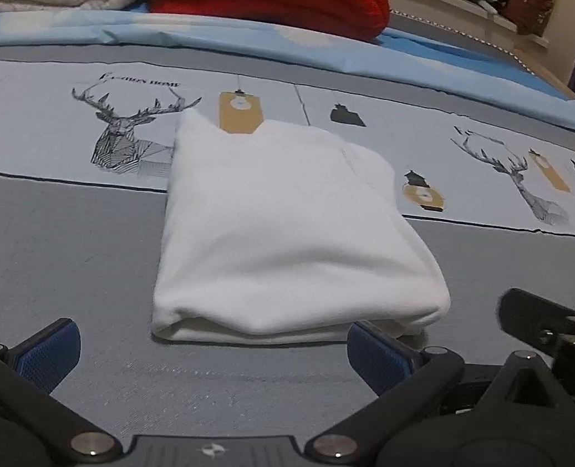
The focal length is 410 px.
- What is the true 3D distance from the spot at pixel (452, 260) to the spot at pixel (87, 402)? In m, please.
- 0.381 meters
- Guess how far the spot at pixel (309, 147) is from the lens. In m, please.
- 0.423 meters
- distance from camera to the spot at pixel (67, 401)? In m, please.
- 0.233 meters
